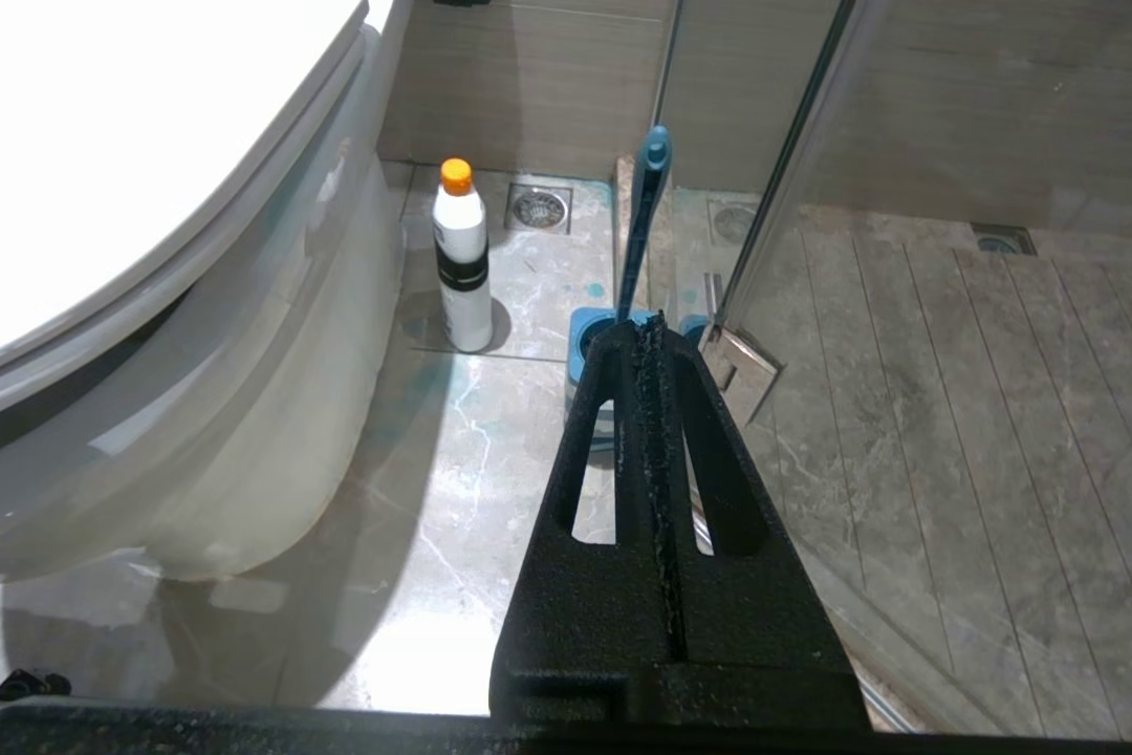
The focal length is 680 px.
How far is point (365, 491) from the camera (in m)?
0.787
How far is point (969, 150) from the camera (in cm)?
33.9
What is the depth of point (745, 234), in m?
0.469
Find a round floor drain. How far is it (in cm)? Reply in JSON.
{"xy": [537, 208], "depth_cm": 106.7}
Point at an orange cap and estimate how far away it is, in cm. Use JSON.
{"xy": [453, 169], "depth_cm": 70.6}
